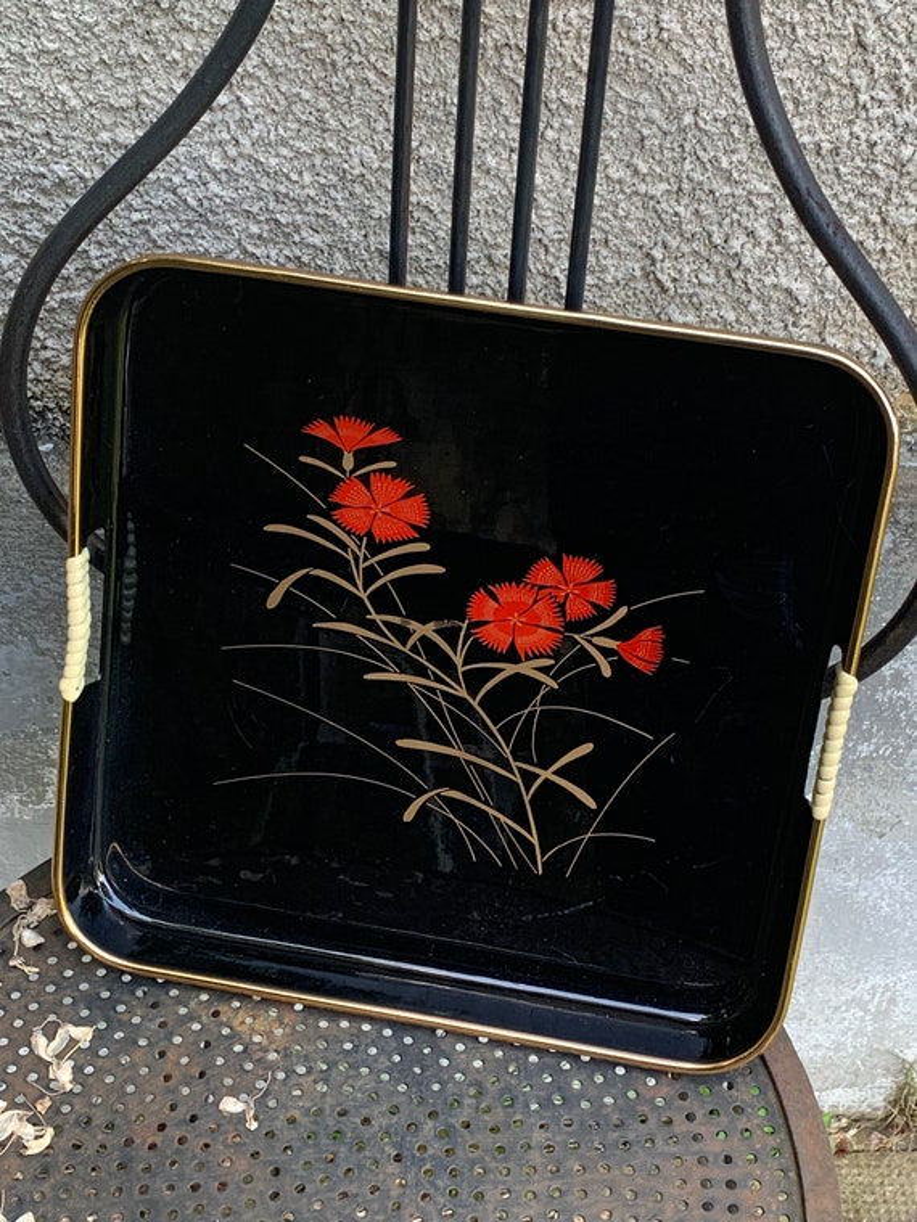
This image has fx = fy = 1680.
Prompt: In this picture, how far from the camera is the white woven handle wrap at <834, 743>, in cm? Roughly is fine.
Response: 73 centimeters.

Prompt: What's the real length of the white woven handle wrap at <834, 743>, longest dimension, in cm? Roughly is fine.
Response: 7 centimeters.

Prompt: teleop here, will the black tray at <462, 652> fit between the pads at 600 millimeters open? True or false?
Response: True.

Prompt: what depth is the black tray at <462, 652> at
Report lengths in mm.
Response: 765 millimeters.

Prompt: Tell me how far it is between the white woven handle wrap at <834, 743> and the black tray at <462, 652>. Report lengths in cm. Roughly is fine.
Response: 17 centimeters.

